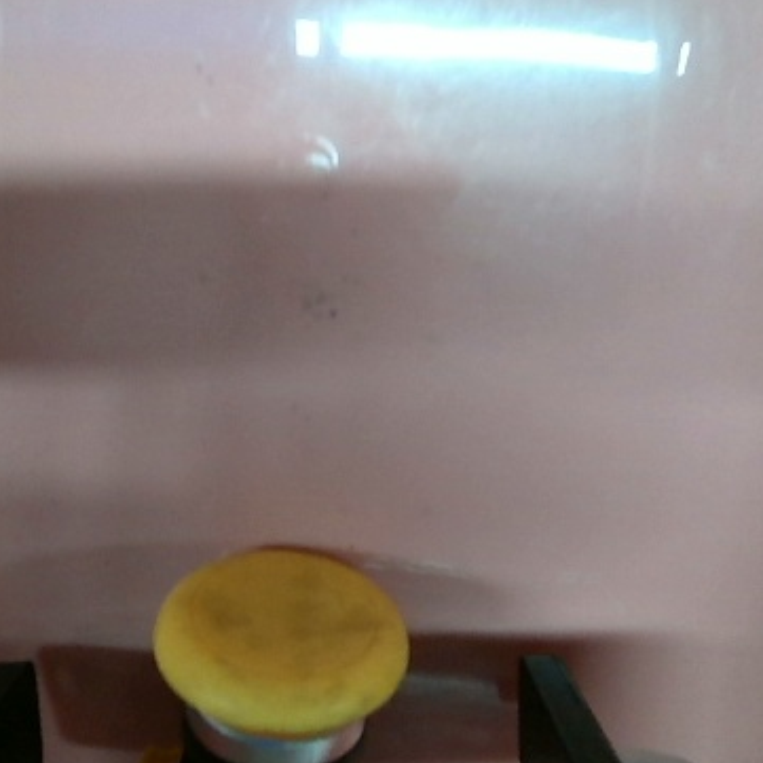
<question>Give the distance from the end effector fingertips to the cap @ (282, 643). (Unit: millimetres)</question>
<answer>49</answer>
